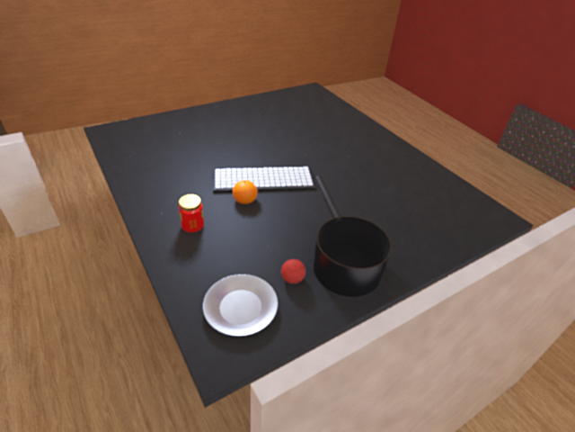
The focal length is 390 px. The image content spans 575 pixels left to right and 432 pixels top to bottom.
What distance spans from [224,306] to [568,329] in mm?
1679

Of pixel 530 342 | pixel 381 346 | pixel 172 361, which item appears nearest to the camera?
pixel 381 346

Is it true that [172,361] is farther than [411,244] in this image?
Yes

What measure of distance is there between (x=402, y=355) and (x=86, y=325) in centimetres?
160.3

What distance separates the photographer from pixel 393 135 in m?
1.731

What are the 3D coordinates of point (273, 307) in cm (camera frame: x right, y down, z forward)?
(-3.5, 23.0, 99.1)

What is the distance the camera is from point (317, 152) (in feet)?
5.210

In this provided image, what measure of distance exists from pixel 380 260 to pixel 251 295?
0.381m

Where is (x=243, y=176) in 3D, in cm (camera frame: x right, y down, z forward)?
(-15.6, -14.0, 140.4)

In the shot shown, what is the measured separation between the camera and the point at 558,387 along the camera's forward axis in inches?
62.51

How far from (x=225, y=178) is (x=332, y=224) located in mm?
468

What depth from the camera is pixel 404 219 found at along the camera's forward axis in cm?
130.6

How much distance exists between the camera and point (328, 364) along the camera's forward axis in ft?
1.144

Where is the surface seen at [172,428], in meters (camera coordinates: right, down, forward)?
(-0.408, 0.750, 1.388)

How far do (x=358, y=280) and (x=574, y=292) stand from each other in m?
0.496

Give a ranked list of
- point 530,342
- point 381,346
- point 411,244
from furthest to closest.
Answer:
point 411,244
point 530,342
point 381,346

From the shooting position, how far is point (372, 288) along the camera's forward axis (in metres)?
1.056

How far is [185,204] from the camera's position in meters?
1.144

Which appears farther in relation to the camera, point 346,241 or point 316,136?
point 316,136

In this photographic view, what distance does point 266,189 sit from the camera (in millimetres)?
1368

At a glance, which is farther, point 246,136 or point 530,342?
point 246,136

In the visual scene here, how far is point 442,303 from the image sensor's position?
16.34 inches

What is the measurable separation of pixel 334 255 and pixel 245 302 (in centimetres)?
30.6
